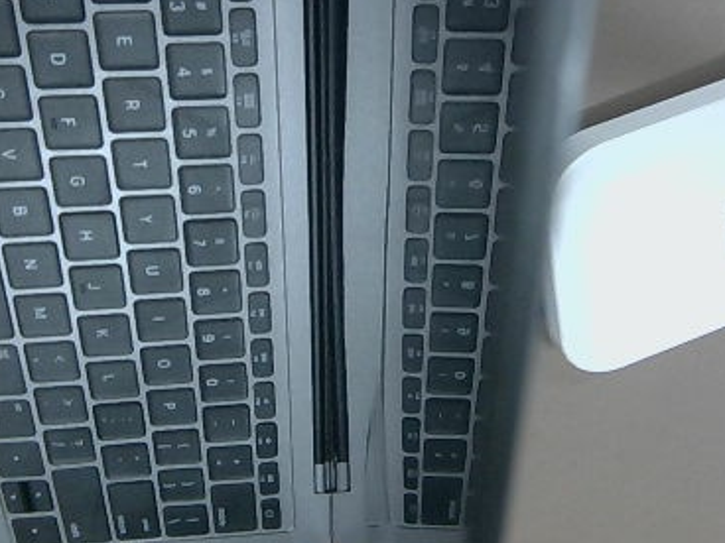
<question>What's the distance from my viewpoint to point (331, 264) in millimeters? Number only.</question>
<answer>317</answer>
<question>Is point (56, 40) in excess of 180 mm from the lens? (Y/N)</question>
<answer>Y</answer>
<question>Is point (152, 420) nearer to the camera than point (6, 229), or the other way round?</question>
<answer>point (6, 229)</answer>
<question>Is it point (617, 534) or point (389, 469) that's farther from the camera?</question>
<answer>point (617, 534)</answer>
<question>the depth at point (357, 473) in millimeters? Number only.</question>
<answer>383</answer>
